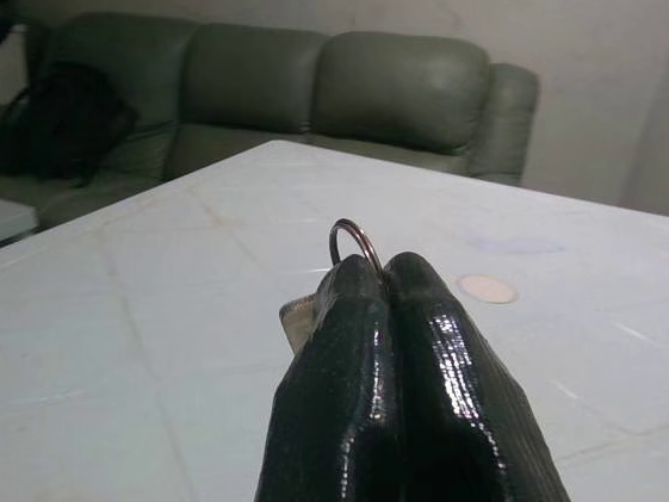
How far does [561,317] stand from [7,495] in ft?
1.18

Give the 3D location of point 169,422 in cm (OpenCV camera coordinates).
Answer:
(-8.1, 8.5, 23.8)

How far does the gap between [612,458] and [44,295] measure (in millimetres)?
358

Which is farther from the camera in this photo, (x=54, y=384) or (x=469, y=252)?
(x=469, y=252)

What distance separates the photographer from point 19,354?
27.2 centimetres

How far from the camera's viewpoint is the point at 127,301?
0.33 m

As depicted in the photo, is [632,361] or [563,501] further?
[632,361]

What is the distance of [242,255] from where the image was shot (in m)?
0.41

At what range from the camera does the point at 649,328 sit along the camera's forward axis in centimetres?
37.2

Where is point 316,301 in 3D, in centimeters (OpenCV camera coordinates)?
(-0.3, 0.9, 8.8)

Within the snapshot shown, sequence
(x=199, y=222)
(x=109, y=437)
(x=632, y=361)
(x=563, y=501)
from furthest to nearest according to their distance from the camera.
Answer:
(x=199, y=222), (x=632, y=361), (x=109, y=437), (x=563, y=501)

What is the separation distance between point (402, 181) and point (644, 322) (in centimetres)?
44.2

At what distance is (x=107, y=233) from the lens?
1.396 feet

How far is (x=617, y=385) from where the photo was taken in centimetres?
30.0

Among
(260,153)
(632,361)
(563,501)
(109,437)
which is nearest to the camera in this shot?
(563,501)

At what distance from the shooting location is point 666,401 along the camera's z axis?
0.951 ft

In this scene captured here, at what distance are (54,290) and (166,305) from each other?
3.16 inches

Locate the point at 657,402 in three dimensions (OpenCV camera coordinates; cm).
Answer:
(19.4, 9.1, 28.8)

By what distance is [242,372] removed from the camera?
0.28m

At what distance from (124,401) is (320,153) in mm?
656

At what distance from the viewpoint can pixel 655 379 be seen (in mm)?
310

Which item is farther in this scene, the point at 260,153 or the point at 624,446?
the point at 260,153

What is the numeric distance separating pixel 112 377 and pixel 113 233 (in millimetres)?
200
